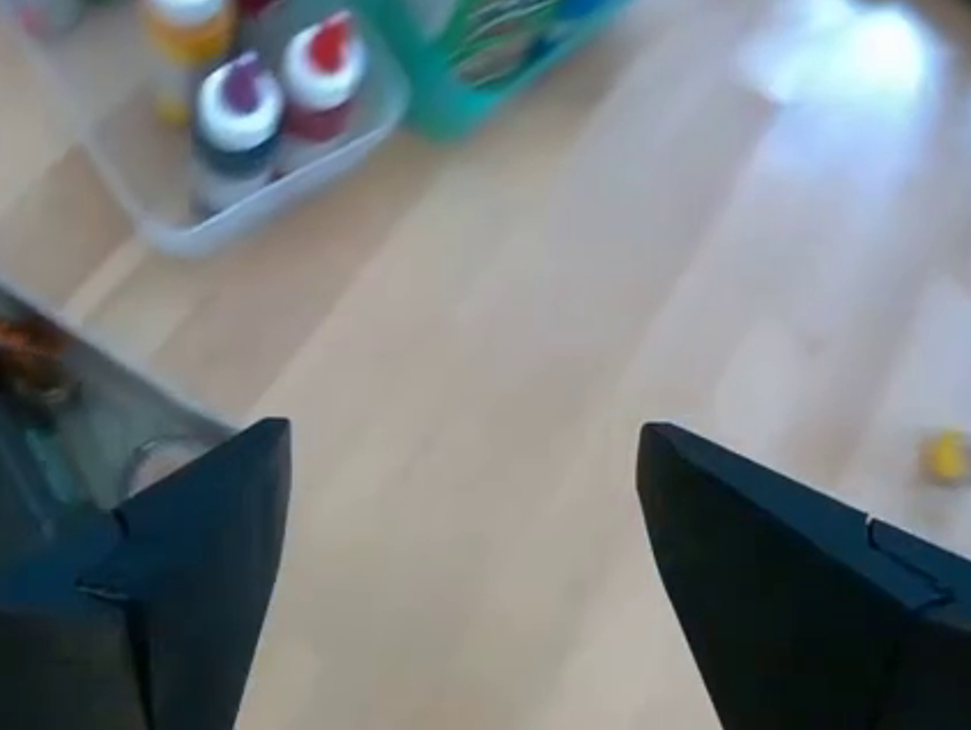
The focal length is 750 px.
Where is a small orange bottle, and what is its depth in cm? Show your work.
Position in the image: (189, 17)
Edge pixels: (146, 22), (232, 10)
Apparent span = √((232 − 146)² + (22 − 10)²) = 87 px
Real span ≈ 3.3 cm
Depth = focal length × real span ÷ apparent span = 750 × 3.3 ÷ 87 = 28.4 cm
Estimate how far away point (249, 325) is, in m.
0.349
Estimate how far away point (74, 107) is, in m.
0.350
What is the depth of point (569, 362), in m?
0.386
